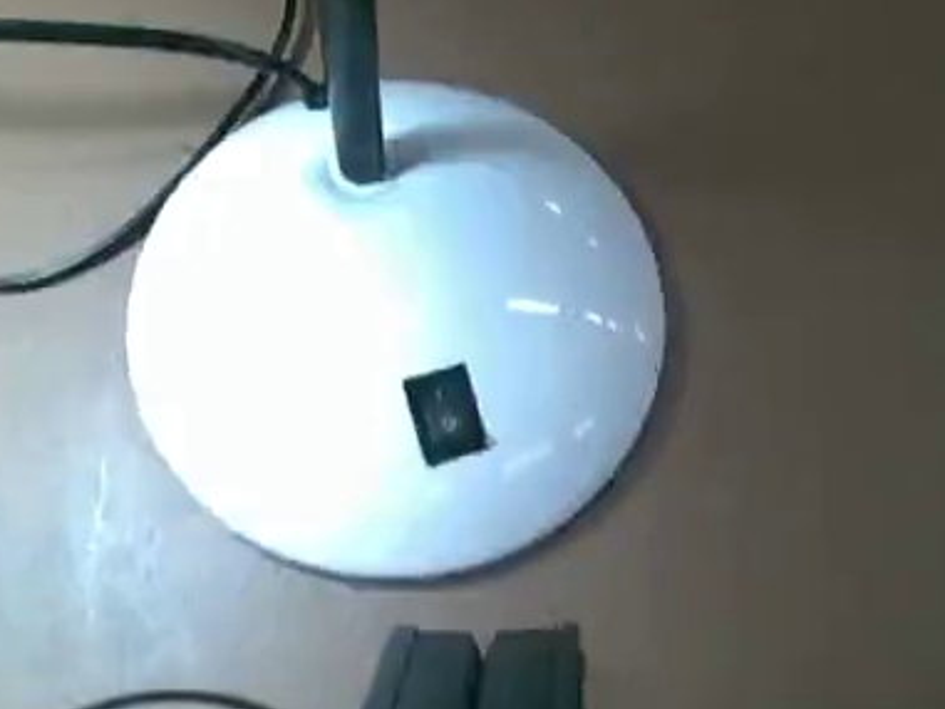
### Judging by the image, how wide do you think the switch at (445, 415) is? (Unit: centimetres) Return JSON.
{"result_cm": 1.6}

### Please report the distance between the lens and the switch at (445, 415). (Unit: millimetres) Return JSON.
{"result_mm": 241}

